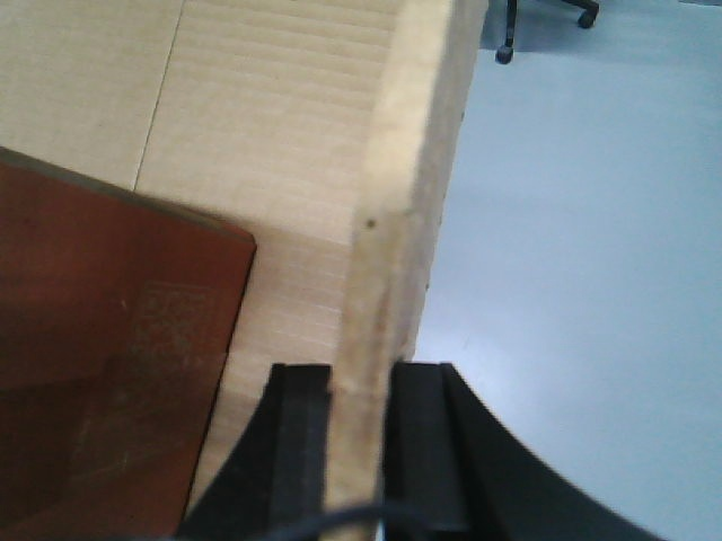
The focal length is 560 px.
From where this photo was taken, how far away is the surface at (707,343)? (in mm) Just the number.

1099

From where this photo was taken, how far away is the surface at (61,384)? (in mm) Just the number.

190

From where this photo was taken, how far away is the surface at (231,98)? (in mm) Just the number.

281

From where this photo was taken, how far away is the surface at (135,58)? (in mm) Just the number.

294

